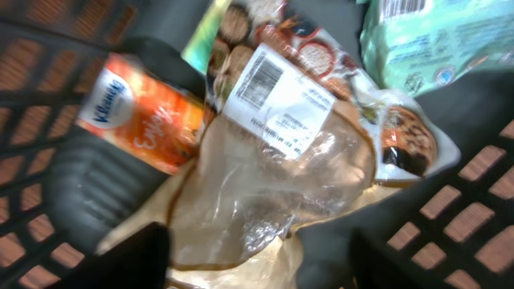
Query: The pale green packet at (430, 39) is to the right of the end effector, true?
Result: Yes
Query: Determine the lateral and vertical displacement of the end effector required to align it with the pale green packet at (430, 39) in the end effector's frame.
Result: Right by 4.1 inches / up by 2.4 inches
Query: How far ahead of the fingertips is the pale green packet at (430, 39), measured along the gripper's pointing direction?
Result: 3.8 inches
